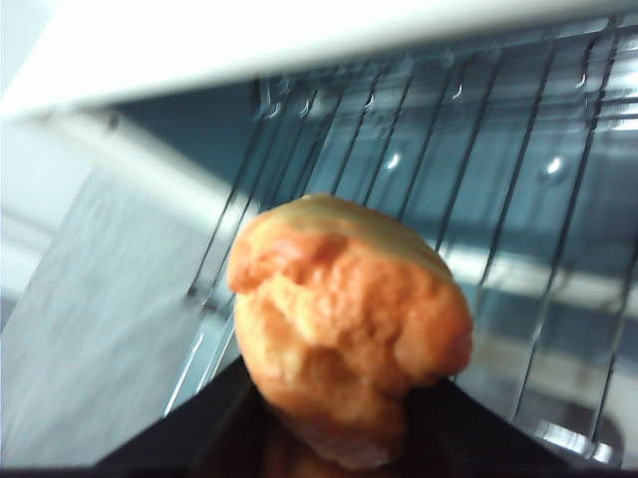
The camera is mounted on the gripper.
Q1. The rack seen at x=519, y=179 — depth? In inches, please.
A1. It's about 9.5 inches away.

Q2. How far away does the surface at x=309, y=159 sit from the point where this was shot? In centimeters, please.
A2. About 33.8 centimeters.

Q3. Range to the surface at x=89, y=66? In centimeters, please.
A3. Maybe 16.0 centimeters.

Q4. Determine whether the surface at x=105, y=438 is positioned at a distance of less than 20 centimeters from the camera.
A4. No.

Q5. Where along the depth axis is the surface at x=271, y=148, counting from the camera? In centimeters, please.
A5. About 32.0 centimeters from the camera.

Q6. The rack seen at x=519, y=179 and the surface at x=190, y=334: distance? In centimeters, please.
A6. About 28.9 centimeters.

